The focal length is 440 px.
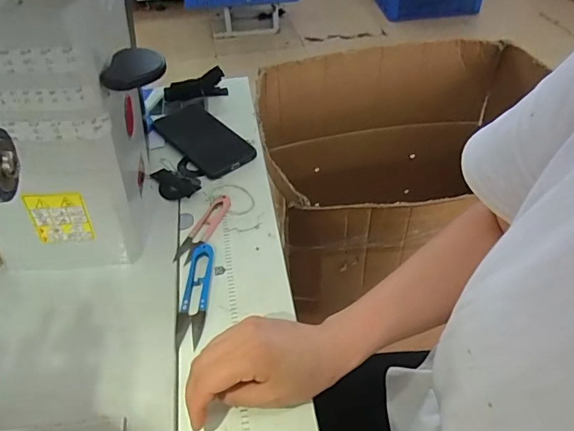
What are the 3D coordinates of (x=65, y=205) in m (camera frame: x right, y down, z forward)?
(-0.198, -0.009, 0.395)

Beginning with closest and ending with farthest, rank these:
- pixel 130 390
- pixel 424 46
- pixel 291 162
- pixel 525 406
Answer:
pixel 525 406 → pixel 130 390 → pixel 424 46 → pixel 291 162

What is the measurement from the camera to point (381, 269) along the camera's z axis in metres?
0.810

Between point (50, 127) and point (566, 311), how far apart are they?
1.194 feet

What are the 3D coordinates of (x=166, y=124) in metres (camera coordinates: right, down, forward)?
(-0.177, -0.134, 0.652)

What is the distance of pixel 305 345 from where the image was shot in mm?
347

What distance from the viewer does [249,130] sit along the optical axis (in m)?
0.634

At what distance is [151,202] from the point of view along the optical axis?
517 millimetres

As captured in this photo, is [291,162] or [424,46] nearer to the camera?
[424,46]

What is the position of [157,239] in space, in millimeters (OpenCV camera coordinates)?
(-142, 27, 486)

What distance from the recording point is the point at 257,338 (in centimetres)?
33.8

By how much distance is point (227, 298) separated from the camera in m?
0.441

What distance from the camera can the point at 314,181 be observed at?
1.337 m

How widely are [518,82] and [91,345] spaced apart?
3.900ft

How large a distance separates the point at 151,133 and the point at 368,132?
0.770 m

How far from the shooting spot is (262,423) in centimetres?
35.4

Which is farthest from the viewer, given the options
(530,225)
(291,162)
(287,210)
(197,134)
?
(291,162)

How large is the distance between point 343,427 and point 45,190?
419mm

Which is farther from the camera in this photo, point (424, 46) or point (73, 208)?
point (424, 46)

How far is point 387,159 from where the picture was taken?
1339mm

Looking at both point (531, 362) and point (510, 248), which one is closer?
point (531, 362)

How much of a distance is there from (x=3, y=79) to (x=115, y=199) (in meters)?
0.131

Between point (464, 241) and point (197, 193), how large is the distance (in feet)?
1.014
